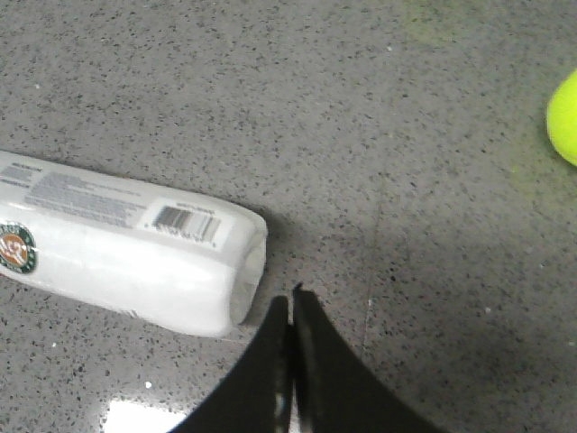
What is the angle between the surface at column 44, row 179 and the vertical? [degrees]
54°.
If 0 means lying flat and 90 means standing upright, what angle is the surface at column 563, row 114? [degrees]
75°.
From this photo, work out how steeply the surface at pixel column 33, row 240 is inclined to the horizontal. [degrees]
22°.
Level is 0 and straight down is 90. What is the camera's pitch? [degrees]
71°.
